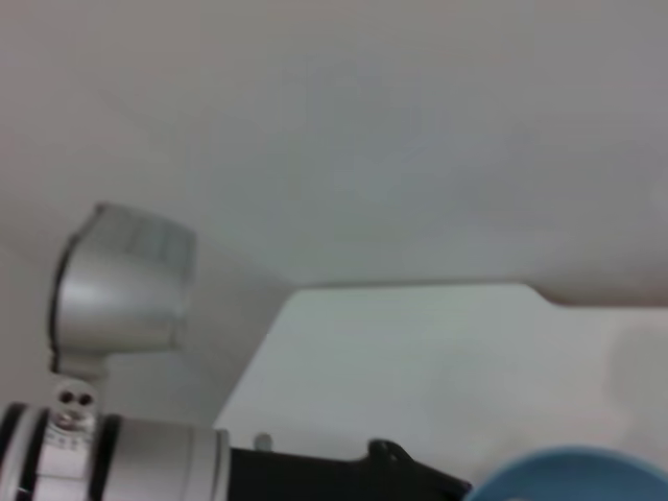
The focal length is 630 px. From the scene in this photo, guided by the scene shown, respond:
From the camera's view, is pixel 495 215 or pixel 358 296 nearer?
pixel 495 215

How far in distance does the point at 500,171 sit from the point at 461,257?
124mm

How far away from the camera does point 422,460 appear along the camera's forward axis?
1.624 feet

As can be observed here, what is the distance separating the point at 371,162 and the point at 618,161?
175 mm

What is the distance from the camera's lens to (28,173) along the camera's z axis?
29.12 inches

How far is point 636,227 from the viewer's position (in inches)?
15.81

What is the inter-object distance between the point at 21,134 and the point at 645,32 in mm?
605

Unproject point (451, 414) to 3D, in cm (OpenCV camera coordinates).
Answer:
(8.8, 12.9, 50.4)

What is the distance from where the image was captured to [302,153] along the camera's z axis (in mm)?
502

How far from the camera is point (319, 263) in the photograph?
643 millimetres

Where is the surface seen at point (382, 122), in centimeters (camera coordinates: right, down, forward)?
(2.8, -8.8, 43.0)

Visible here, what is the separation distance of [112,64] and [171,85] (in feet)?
0.18

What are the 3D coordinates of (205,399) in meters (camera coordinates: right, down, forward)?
(-0.246, 0.267, 1.148)

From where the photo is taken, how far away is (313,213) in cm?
56.9

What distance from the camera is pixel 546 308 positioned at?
501 millimetres

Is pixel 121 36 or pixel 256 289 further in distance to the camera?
pixel 256 289

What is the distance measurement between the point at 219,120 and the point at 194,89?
3.2cm

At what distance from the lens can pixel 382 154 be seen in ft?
1.51

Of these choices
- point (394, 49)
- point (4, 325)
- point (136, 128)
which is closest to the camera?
point (394, 49)

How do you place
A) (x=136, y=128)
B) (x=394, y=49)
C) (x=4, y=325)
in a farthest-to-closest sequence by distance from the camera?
(x=4, y=325) > (x=136, y=128) > (x=394, y=49)

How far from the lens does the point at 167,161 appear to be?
0.60 m

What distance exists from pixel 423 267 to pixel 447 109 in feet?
0.68

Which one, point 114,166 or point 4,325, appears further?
point 4,325
